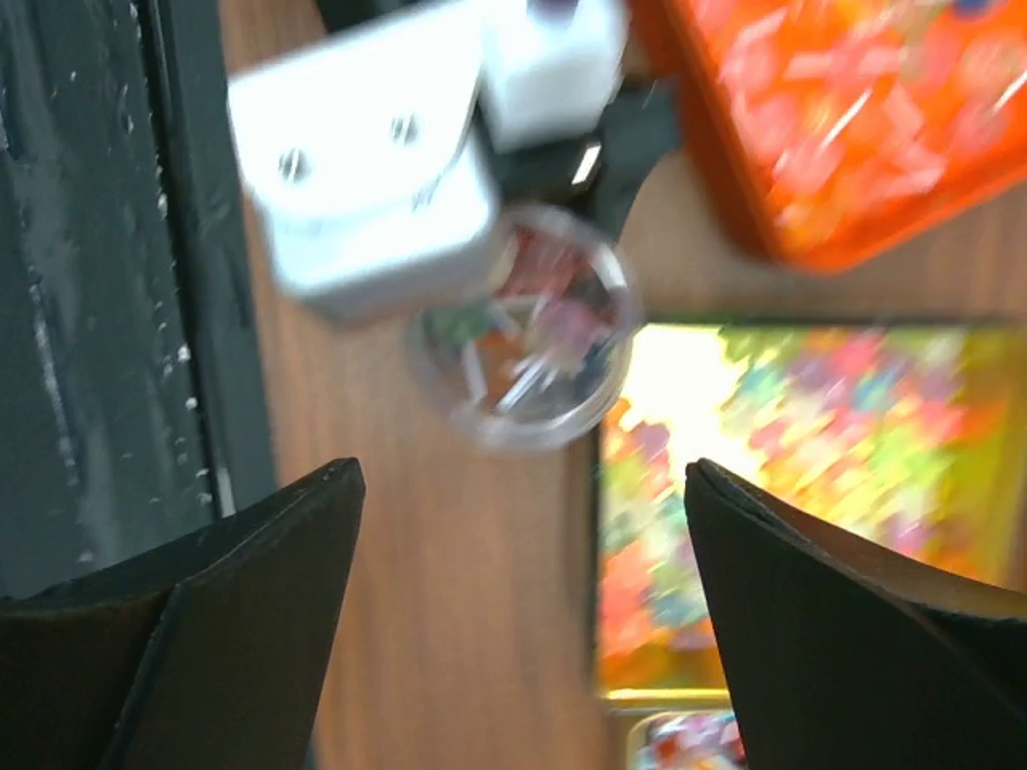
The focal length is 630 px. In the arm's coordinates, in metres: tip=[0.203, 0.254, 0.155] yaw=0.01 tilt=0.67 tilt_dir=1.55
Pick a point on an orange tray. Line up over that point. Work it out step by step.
Orange tray: pixel (942, 64)
Spot straight below the gripper: (519, 441)
Offset right in the image ≈ 0.177 m
Offset up in the image ≈ 0.130 m
Image right, in the arm's axes = (cos(yaw), sin(yaw)) = (cos(0.01), sin(0.01)) = (1.000, 0.010)
Image up, in the arm's axes = (-sin(yaw), cos(yaw)) = (-0.010, 1.000)
Move = offset right * image right + offset up * image up = 0.177 * (1.000, 0.010) + 0.130 * (-0.010, 1.000) = (0.176, 0.132) m
Target = tip + move = (0.203, 0.254) + (0.176, 0.132) = (0.379, 0.386) m
Length of the move = sqrt(0.176^2 + 0.132^2) = 0.220 m
Lined up already (within 0.02 m)? 0.220 >= 0.02, so no
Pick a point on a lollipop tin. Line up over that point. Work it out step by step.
Lollipop tin: pixel (522, 364)
Spot straight below the gripper: (519, 441)
Offset right in the image ≈ 0.001 m
Offset up in the image ≈ 0.013 m
Image right, in the arm's axes = (cos(yaw), sin(yaw)) = (cos(0.01), sin(0.01)) = (1.000, 0.010)
Image up, in the arm's axes = (-sin(yaw), cos(yaw)) = (-0.010, 1.000)
Move = offset right * image right + offset up * image up = 0.001 * (1.000, 0.010) + 0.013 * (-0.010, 1.000) = (0.001, 0.013) m
Target = tip + move = (0.203, 0.254) + (0.001, 0.013) = (0.204, 0.267) m
Length of the move = sqrt(0.001^2 + 0.013^2) = 0.013 m
Lined up already (within 0.02 m)? 0.013 < 0.02, so yes
